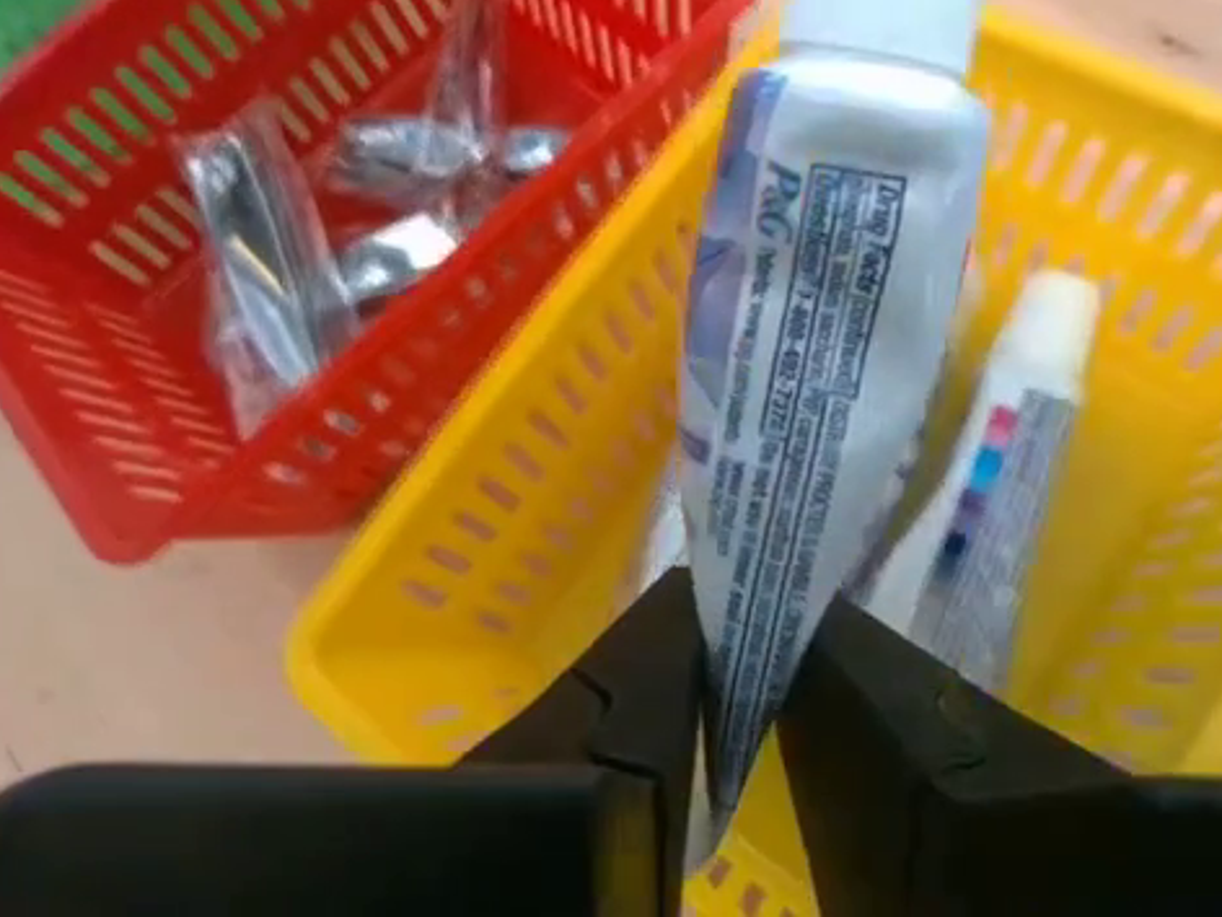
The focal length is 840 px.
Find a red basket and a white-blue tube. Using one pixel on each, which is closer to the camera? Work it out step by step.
Red basket: at (107, 477), depth ≈ 14.7 cm
White-blue tube: at (827, 322), depth ≈ 7.5 cm
Comparison: 7.5 < 14.7
Closer: white-blue tube
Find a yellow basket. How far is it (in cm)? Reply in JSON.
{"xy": [1194, 294], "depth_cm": 15.2}
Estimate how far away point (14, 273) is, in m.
0.179
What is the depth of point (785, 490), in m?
0.080
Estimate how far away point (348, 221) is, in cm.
21.2
